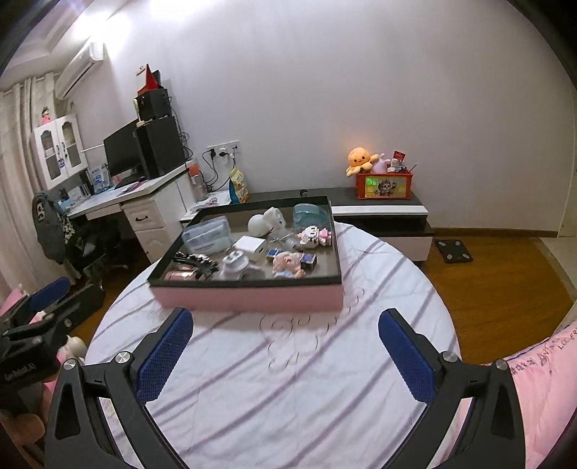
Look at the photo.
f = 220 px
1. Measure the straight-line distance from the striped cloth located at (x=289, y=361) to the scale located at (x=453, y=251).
~160.2 cm
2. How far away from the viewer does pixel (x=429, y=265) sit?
That's 122.8 cm.
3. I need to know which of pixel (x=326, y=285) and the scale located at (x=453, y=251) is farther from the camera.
The scale located at (x=453, y=251) is more distant.
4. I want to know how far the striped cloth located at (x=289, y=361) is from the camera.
22.4 cm.
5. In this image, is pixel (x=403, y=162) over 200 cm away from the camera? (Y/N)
N
